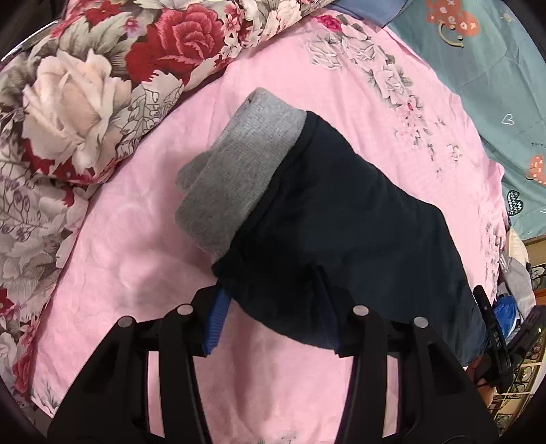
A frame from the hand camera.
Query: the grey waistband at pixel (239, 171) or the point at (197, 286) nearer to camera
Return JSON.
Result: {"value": "grey waistband at pixel (239, 171)"}
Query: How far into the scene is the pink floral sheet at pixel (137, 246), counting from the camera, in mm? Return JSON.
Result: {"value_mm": 118}
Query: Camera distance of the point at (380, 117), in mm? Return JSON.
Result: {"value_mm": 224}
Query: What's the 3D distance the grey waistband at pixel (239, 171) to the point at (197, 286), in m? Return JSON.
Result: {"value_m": 0.079}
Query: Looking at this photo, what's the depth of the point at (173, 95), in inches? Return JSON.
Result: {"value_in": 4.8}
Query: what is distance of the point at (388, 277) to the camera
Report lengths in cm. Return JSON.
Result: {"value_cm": 16.3}
